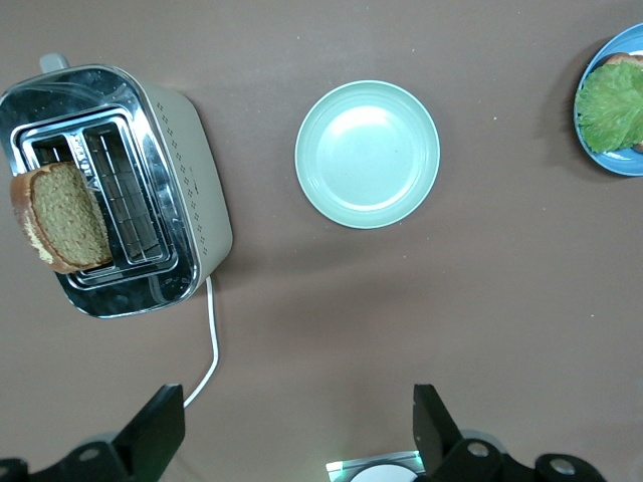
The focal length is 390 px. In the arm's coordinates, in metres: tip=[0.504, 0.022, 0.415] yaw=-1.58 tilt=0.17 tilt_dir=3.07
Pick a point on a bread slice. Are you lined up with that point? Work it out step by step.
Bread slice: at (56, 211)
Going straight down, the gripper lands at: (320, 212)
Gap right in the image ~ -0.243 m
Gap up in the image ~ 0.045 m
Image right, in the arm's axes = (cos(yaw), sin(yaw)) = (cos(-1.58), sin(-1.58)) = (-0.009, -1.000)
Image up, in the arm's axes = (-sin(yaw), cos(yaw)) = (1.000, -0.009)
Move = gap right * image right + gap up * image up = -0.243 * (-0.009, -1.000) + 0.045 * (1.000, -0.009) = (0.047, 0.243) m
Goal = tip + move = (0.504, 0.022) + (0.047, 0.243) = (0.551, 0.265) m
Distance to move = sqrt(0.047**2 + 0.243**2) = 0.248 m
Lined up (within 0.02 m)? 0.248 >= 0.02, so no
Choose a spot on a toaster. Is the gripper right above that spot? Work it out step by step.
Toaster: at (133, 135)
Going straight down, the gripper lands at: (320, 212)
Gap right in the image ~ -0.175 m
Gap up in the image ~ 0.112 m
Image right, in the arm's axes = (cos(yaw), sin(yaw)) = (cos(-1.58), sin(-1.58)) = (-0.009, -1.000)
Image up, in the arm's axes = (-sin(yaw), cos(yaw)) = (1.000, -0.009)
Move = gap right * image right + gap up * image up = -0.175 * (-0.009, -1.000) + 0.112 * (1.000, -0.009) = (0.114, 0.174) m
Goal = tip + move = (0.504, 0.022) + (0.114, 0.174) = (0.618, 0.196) m
Distance to move = sqrt(0.114**2 + 0.174**2) = 0.208 m
Lined up (within 0.02 m)? 0.208 >= 0.02, so no
